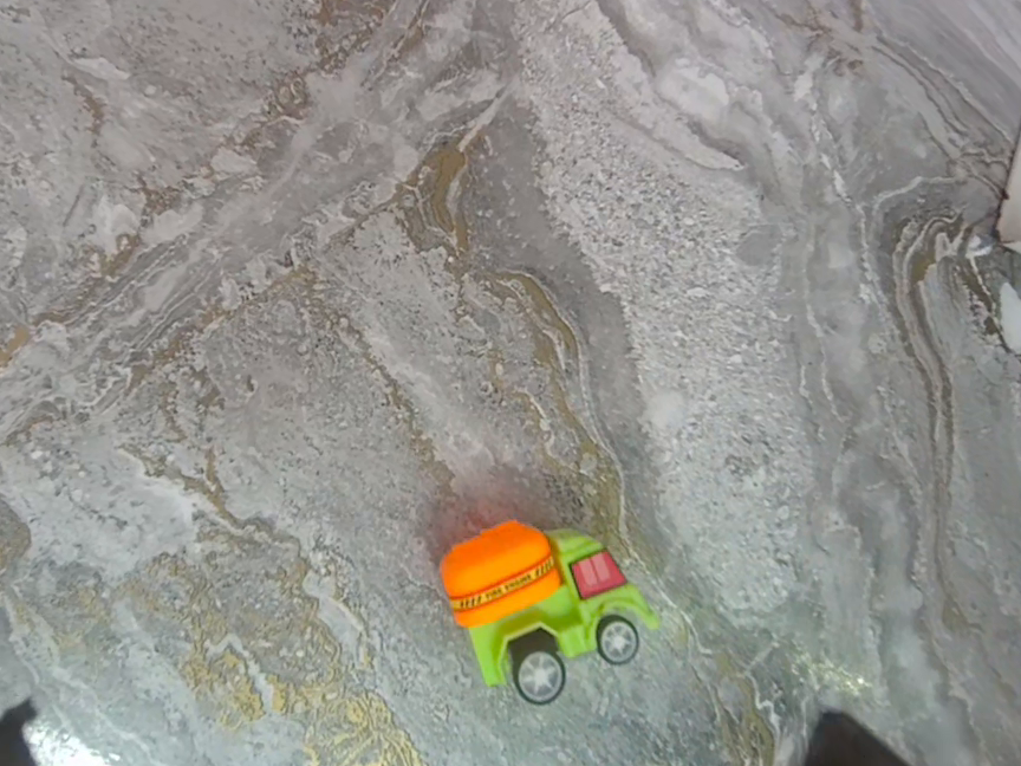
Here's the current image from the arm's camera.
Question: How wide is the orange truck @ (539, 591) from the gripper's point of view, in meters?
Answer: Best guess: 0.041 meters.

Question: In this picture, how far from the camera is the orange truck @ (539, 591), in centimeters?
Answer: Estimated at 20.2 centimeters.

